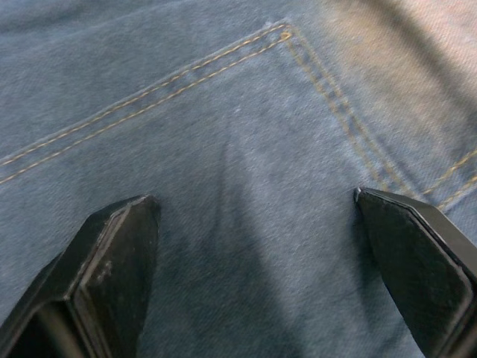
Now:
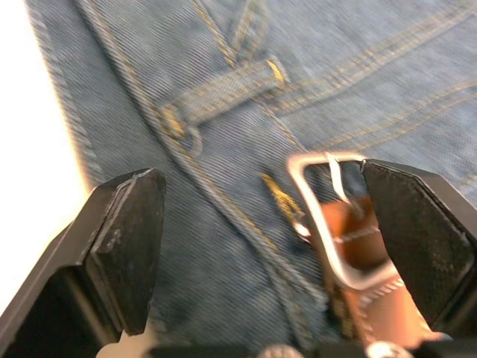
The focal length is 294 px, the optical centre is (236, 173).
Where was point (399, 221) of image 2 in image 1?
on the gripper
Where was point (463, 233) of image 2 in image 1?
on the gripper
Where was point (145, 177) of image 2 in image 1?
on the gripper
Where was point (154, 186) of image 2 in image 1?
on the gripper
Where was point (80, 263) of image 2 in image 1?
on the gripper
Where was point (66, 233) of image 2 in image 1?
on the gripper
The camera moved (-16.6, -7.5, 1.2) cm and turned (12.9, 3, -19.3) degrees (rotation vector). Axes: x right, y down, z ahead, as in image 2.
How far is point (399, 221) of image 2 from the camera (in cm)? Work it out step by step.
Same point in image 1: it moves with the camera, so can't triangulate
Depth: about 8.0 cm
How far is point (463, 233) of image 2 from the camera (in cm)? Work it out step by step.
Same point in image 1: it moves with the camera, so can't triangulate
Depth: about 5.9 cm
